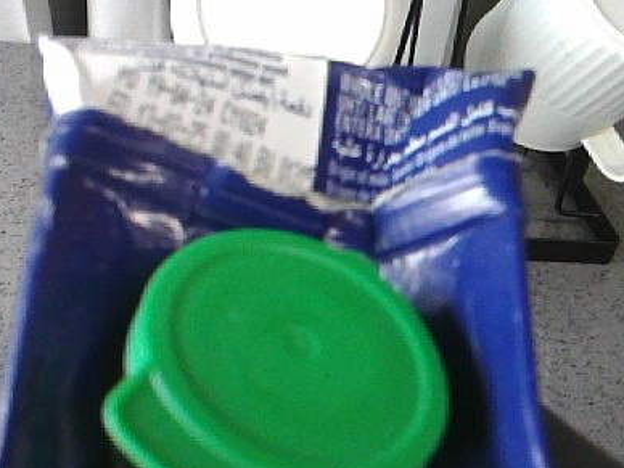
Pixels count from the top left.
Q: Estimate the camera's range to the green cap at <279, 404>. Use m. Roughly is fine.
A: around 0.07 m
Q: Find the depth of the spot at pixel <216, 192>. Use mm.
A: around 90 mm
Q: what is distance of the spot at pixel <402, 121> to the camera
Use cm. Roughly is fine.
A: around 10 cm
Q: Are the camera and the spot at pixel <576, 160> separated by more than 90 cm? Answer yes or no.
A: no
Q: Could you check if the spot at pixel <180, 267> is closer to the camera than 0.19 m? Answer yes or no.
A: yes
